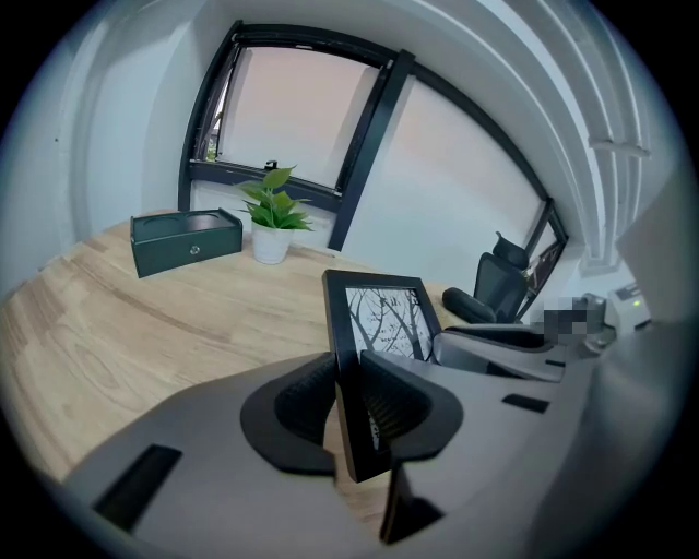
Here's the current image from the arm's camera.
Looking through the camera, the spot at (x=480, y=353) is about 3 inches away.
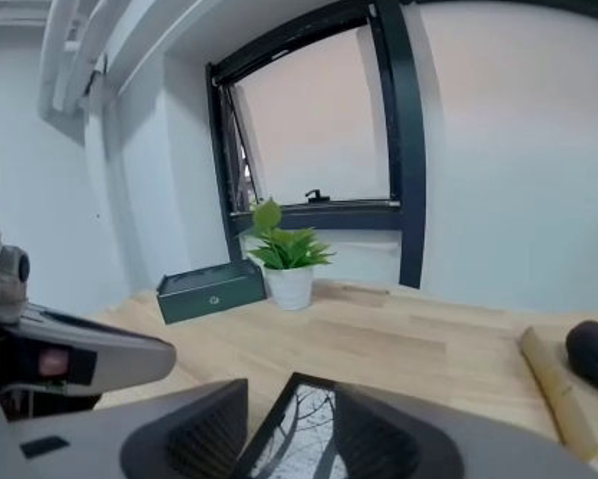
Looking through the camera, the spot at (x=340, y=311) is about 16 inches away.
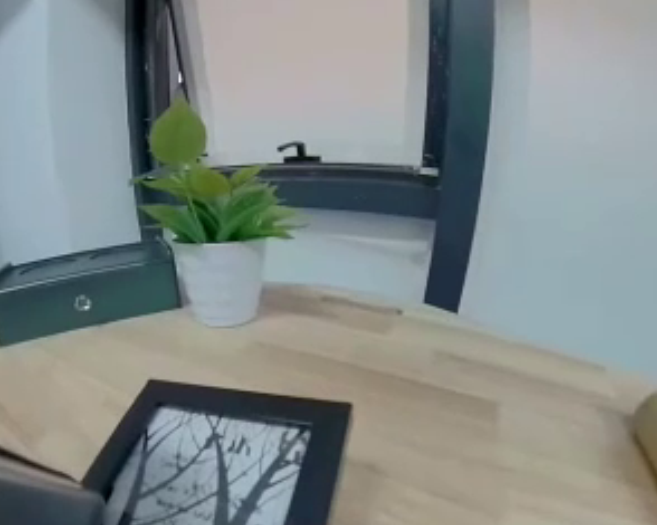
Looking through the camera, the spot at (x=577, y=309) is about 25 inches away.
